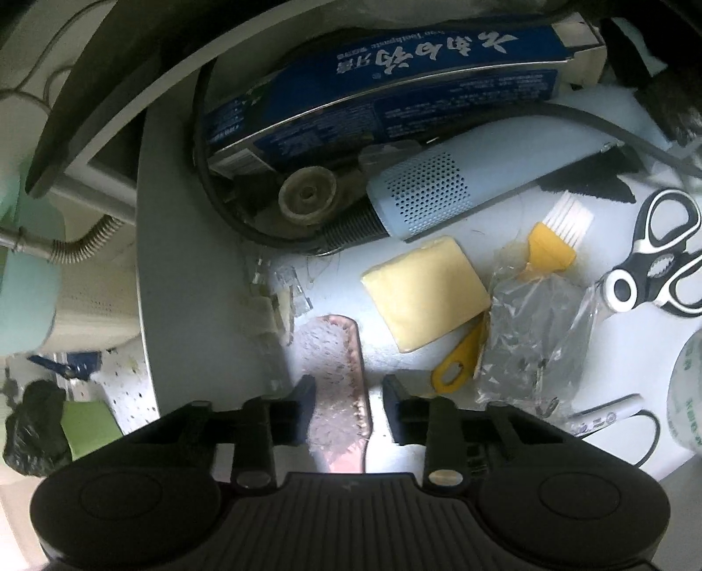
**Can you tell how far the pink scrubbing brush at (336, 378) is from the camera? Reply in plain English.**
Approximately 18.1cm.

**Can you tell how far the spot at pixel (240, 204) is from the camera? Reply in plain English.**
Approximately 18.9cm.

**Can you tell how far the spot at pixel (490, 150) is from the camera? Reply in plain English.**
Approximately 13.4cm.

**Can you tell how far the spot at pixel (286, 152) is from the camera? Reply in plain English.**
Approximately 16.9cm.

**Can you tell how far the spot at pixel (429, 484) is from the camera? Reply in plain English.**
Approximately 6.1cm.

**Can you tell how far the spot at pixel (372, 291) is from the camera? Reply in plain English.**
Approximately 16.2cm.

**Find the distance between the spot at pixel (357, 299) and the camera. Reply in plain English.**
Around 18.3cm.

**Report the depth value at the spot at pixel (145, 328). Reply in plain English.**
Approximately 11.0cm.

